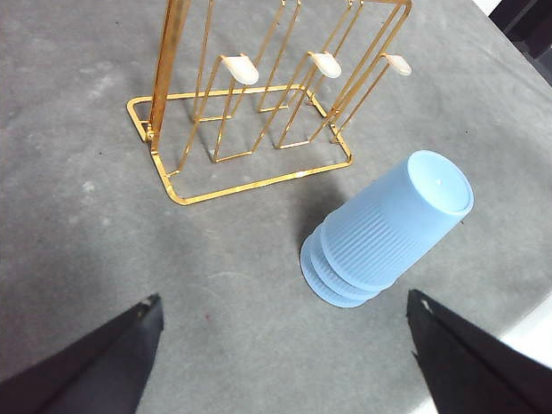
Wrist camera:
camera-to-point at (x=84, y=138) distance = 37.2 centimeters.
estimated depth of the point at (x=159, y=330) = 12.2 centimeters.
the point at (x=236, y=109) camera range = 46.5 centimeters.
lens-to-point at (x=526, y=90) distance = 79.5 centimeters.
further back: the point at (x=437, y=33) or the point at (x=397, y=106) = The point at (x=437, y=33).
